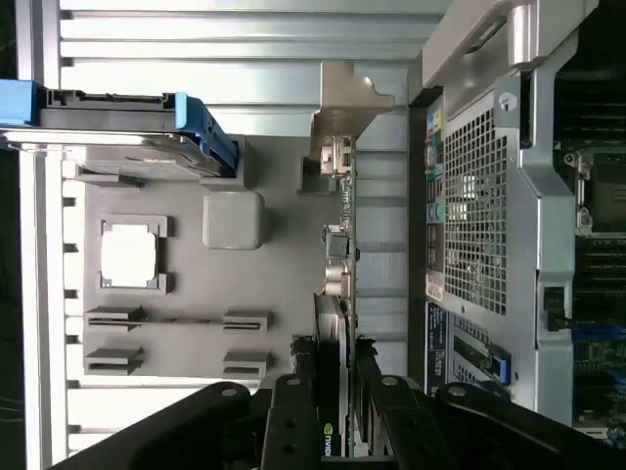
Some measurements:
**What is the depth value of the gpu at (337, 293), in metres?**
0.157 m

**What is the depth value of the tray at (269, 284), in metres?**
0.328 m

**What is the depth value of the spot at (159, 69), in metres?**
0.330 m

